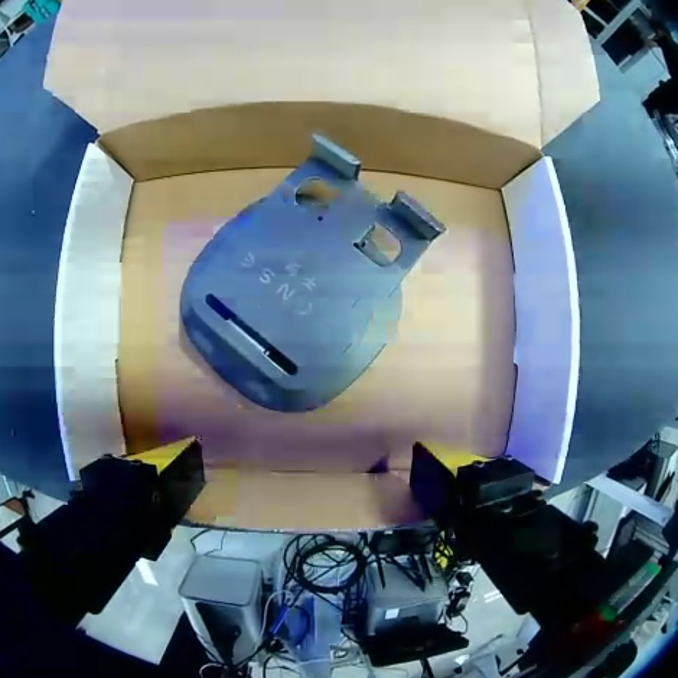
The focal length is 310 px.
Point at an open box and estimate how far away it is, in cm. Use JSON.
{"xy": [98, 316], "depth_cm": 11.0}
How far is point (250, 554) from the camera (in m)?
0.776
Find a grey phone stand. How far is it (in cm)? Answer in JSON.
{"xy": [292, 306], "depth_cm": 9.9}
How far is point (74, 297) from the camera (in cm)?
9.7
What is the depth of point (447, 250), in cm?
11.9
